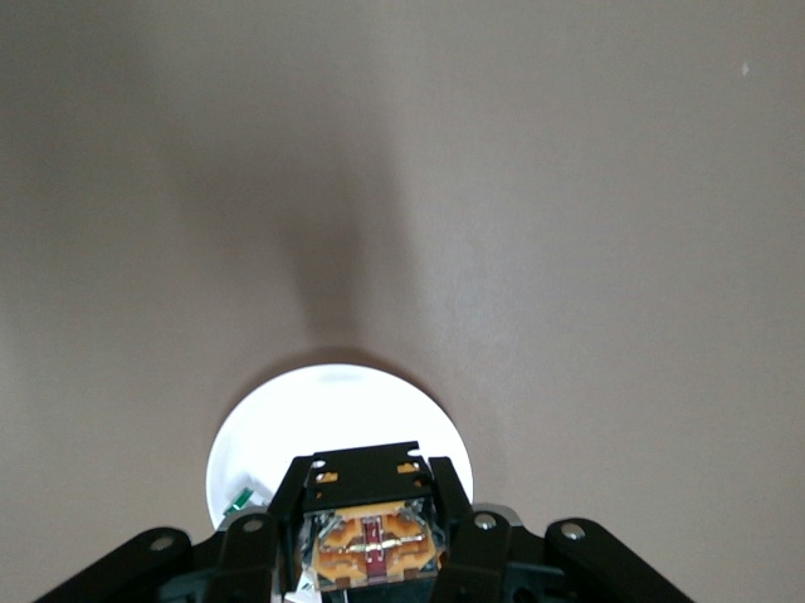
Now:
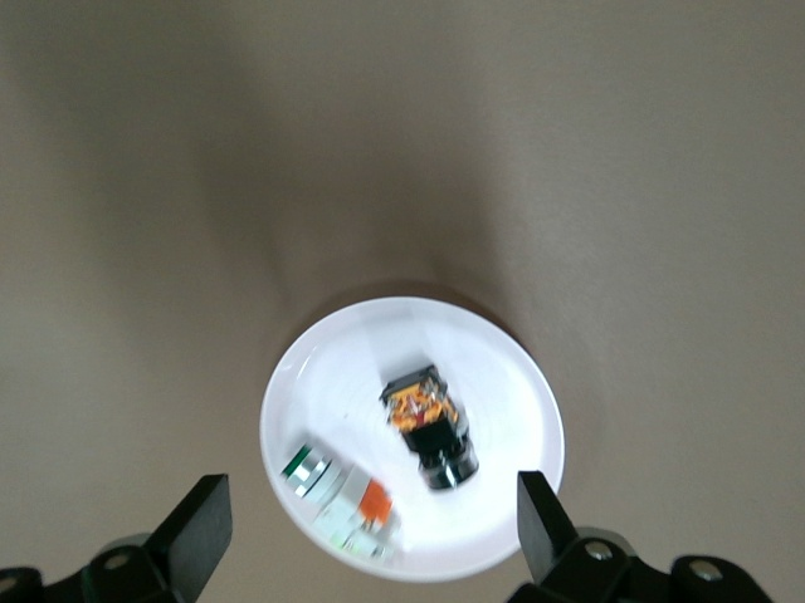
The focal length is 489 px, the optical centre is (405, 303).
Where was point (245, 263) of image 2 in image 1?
[203, 321]
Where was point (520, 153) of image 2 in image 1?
[453, 252]
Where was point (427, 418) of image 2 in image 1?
hidden
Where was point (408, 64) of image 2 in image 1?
[366, 168]
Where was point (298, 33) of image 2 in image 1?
[272, 128]
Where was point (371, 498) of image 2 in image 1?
hidden
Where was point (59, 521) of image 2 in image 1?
out of view
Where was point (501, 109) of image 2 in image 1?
[440, 215]
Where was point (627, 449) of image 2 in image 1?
[522, 497]
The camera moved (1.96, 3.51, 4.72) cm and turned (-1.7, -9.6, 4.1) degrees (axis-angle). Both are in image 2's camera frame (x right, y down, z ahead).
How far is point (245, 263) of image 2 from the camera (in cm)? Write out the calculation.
In image 1: (203, 321)
Lens distortion: small
With the camera's turn undone = (203, 321) rotated by (1.7, 9.6, -4.1) degrees = (295, 317)
Shift in y = 317 - 263 = 54 px
Pixels from centre = 317 - 303 = 14 px
Depth = (focal length * move down - pixels from centre * move ahead) / shift = (489 * 3.51 - 14 * 4.72) / 54 = (1716.39 - 66.08) / 54 = 1650.31 / 54 = 30.6 cm
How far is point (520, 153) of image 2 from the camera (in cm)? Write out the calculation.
In image 1: (453, 252)
Lens distortion: small
With the camera's turn undone = (453, 252) rotated by (1.7, 9.6, -4.1) degrees = (534, 229)
Shift in y = 229 - 153 = 76 px
Pixels from centre = 229 - 303 = -74 px
Depth = (focal length * move down - pixels from centre * move ahead) / shift = (489 * 3.51 - (-74) * 4.72) / 76 = (1716.39 - (-349.28)) / 76 = 2065.67 / 76 = 27.2 cm
